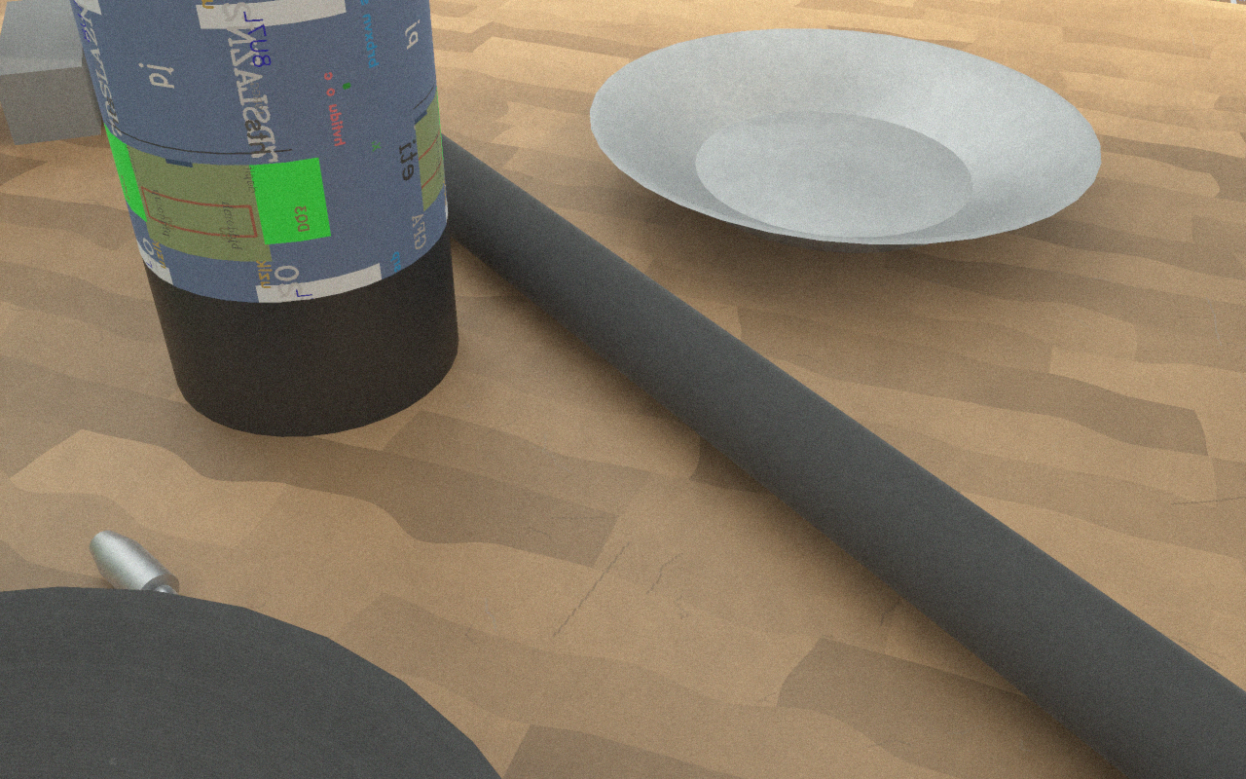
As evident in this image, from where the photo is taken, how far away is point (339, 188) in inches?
9.84

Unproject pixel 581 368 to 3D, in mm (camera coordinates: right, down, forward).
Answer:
(-11, -6, 310)

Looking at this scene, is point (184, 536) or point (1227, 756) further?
point (184, 536)

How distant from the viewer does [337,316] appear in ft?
0.878

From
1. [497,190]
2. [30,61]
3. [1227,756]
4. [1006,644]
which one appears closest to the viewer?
[1227,756]

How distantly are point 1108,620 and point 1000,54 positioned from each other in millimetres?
353

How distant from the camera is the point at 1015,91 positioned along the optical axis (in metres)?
0.415

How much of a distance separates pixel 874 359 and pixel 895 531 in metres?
0.092

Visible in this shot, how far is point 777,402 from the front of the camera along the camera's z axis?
0.259 meters

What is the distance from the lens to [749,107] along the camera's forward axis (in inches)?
17.04

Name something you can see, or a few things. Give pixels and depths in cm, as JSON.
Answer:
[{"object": "block", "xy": [45, 74], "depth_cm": 40.2}]

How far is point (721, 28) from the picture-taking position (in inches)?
20.32

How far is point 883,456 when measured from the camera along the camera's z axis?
244mm

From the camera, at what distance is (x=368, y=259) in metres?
0.264

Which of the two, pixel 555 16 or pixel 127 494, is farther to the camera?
pixel 555 16

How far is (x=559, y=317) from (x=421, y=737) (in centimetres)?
14.3

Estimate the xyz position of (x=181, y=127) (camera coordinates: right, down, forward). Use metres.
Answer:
(-0.091, -0.054, 0.236)

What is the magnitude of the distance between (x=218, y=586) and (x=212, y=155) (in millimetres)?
91
